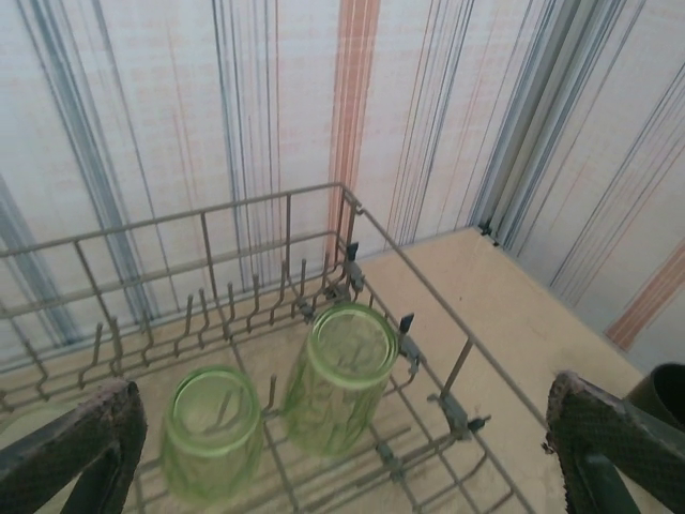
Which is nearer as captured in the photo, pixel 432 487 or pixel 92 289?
pixel 432 487

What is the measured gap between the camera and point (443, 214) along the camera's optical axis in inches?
26.36

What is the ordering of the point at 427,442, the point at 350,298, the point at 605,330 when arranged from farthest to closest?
the point at 605,330
the point at 350,298
the point at 427,442

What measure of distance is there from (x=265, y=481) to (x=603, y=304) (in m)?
0.509

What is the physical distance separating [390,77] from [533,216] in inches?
13.50

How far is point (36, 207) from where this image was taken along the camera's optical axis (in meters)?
0.380

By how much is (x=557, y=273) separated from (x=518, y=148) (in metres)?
0.202

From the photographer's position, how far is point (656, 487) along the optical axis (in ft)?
0.205

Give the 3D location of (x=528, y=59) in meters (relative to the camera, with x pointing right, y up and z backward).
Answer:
(0.248, 0.254, -0.539)

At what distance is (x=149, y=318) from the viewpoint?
514 mm

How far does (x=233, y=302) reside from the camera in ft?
1.671

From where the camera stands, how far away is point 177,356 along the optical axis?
1.502 ft

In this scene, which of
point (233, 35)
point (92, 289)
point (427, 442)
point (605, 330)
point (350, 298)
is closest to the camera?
point (233, 35)

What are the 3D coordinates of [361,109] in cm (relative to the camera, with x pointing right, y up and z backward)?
(2.6, 16.5, -47.7)

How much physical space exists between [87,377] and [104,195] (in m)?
0.192

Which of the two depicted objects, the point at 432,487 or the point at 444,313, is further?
the point at 444,313

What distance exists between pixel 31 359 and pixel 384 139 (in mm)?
473

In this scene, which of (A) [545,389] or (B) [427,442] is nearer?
(B) [427,442]

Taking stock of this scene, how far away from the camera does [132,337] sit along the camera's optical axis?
477 millimetres

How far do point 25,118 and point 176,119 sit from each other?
0.117m

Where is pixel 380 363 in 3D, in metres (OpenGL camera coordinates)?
(0.028, -0.071, -0.274)

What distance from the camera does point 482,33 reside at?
19.09 inches

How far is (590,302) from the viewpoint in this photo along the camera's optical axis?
603 mm
